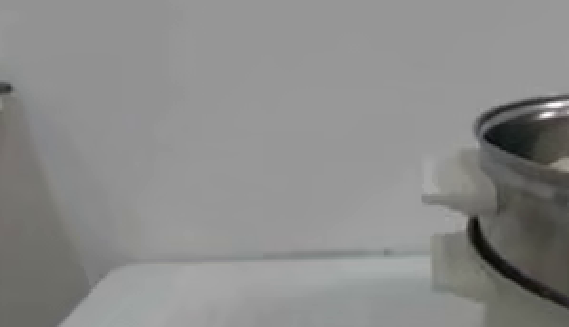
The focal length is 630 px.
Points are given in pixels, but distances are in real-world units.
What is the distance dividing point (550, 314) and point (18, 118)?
0.64 meters

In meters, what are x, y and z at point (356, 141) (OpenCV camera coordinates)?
(0.083, -0.024, 0.709)

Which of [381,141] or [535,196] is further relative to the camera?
[381,141]

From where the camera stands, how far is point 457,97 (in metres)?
0.68

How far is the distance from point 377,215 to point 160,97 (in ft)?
0.91

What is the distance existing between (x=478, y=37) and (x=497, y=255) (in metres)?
0.36

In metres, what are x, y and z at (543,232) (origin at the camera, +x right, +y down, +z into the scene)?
(0.138, 0.036, 0.316)

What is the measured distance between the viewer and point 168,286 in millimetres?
719

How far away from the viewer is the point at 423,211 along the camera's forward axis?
2.359ft

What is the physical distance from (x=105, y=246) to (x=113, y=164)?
4.08 inches

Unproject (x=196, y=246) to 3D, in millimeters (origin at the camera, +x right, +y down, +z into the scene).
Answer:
(-102, 100, 772)

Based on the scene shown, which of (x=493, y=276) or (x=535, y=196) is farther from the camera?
(x=493, y=276)

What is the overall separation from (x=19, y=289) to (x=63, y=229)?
0.343ft

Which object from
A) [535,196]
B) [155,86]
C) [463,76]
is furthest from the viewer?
[155,86]

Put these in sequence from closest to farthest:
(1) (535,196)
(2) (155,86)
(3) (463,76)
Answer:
(1) (535,196), (3) (463,76), (2) (155,86)

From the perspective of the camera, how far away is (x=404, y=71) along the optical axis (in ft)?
2.23

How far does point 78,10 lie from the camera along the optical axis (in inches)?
28.27

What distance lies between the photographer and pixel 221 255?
77.1 centimetres

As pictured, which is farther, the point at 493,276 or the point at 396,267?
the point at 396,267

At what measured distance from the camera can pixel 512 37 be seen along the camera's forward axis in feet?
2.14

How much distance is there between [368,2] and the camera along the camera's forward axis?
66.7 centimetres

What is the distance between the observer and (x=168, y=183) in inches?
29.76

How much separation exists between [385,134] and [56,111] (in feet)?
1.20
